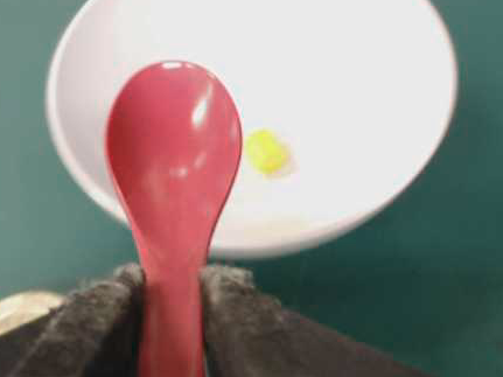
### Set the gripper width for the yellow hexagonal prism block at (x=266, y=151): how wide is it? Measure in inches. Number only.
0.8

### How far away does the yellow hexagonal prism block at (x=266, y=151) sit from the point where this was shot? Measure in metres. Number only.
0.329

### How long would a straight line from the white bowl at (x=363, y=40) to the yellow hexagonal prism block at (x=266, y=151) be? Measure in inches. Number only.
2.6

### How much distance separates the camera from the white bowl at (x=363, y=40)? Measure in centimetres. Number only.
33.4

